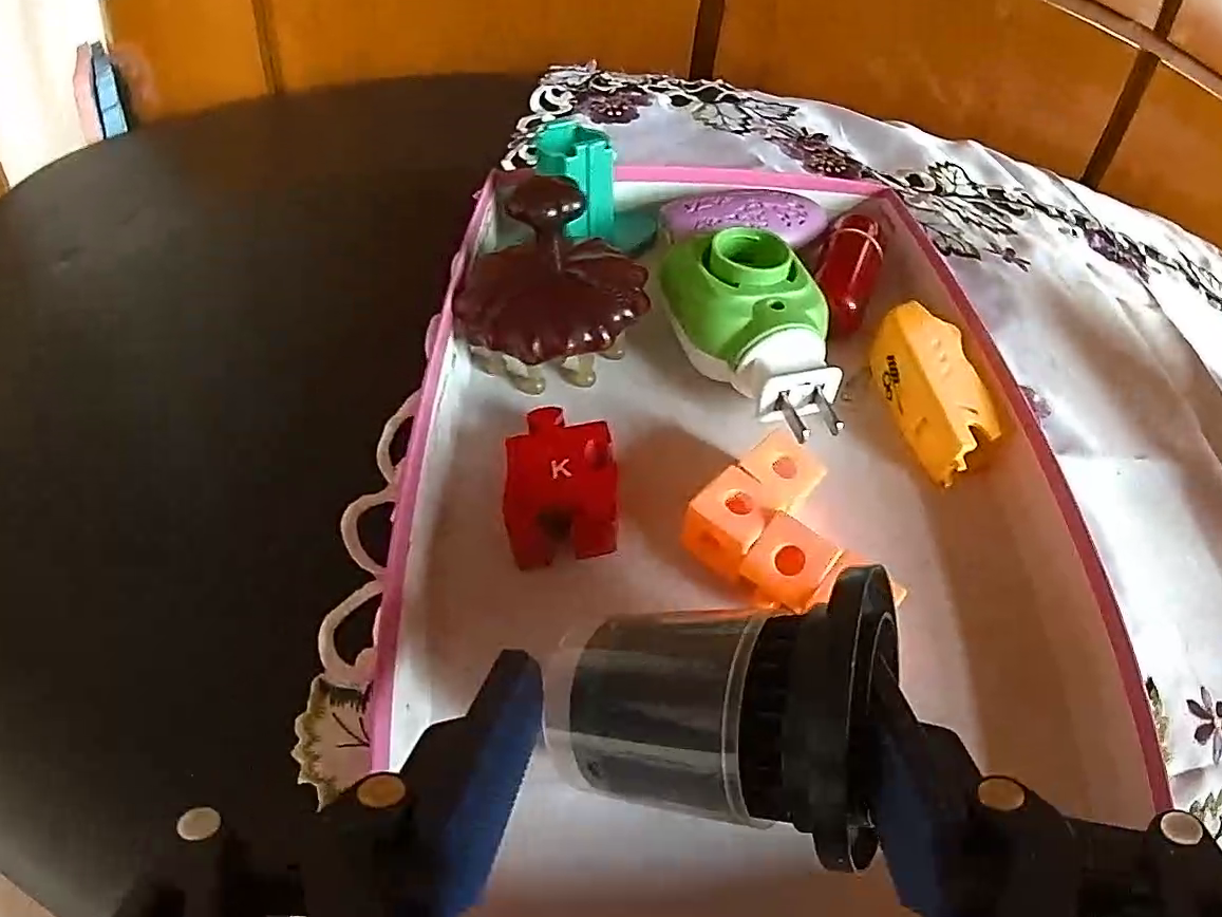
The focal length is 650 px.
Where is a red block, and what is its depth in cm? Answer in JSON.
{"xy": [561, 468], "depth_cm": 17.9}
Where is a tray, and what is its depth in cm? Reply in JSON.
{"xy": [614, 912], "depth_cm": 12.7}
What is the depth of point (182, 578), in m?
0.162
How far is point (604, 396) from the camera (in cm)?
21.6
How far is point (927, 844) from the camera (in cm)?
7.0
